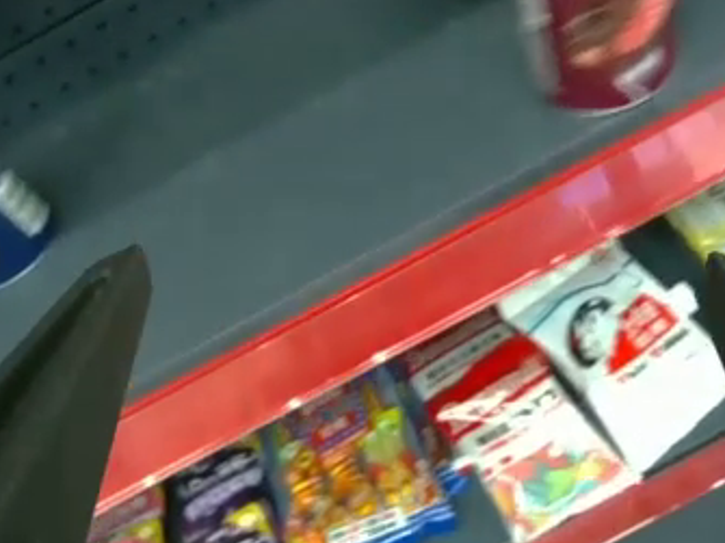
How far away does the surface at <323, 492> sit from the point where this was shot (inches)? Use a full sentence.
In camera coordinates, the surface at <323, 492> has a depth of 27.1 inches.
Between the surface at <353, 295> and the surface at <658, 377>, which is further from where the shot was taken? Use a full sentence.
In this photo, of the surface at <658, 377> and the surface at <353, 295>, the more distant one is the surface at <658, 377>.
Which has the lower depth value, the surface at <206, 7> or the surface at <611, 22>? Use a full sentence.
Between the surface at <611, 22> and the surface at <206, 7>, the nearer to the camera turns out to be the surface at <611, 22>.
In terms of distance from the camera, does the surface at <83, 256> exceed the surface at <693, 477>? Yes or no?
No.
